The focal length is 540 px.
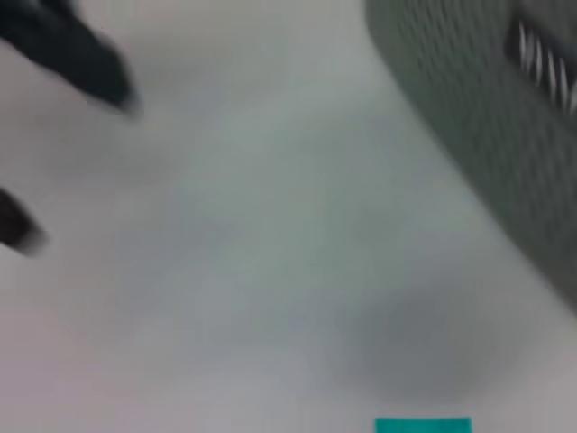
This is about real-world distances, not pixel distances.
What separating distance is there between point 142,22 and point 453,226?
0.24 metres

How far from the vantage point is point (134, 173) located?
313 mm

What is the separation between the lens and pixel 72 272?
288 mm

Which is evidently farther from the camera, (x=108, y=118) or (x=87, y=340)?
(x=108, y=118)

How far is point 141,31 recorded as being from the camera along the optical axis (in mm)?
358

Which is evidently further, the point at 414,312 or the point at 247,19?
the point at 247,19

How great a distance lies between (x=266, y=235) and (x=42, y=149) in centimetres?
14.6

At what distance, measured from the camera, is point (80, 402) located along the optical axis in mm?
260

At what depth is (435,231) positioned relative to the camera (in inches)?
11.29

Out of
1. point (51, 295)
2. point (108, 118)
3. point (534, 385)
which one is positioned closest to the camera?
point (534, 385)

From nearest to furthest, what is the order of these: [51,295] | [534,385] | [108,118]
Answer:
[534,385], [51,295], [108,118]

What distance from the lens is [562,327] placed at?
0.849ft

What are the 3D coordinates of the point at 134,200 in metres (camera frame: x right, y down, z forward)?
(-0.089, -0.010, 0.305)

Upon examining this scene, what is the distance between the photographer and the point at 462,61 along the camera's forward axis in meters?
0.23

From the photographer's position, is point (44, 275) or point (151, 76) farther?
point (151, 76)

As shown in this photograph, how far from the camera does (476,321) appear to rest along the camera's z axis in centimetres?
26.3

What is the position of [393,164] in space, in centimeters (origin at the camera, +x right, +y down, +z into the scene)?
(5.6, -3.0, 30.5)

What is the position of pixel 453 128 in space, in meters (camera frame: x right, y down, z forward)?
(0.078, -0.044, 0.268)

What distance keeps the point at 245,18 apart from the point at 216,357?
21.8 centimetres

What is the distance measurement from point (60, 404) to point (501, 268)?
0.733 feet

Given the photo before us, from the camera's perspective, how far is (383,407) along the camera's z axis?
9.77 inches

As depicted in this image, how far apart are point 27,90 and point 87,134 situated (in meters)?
0.06
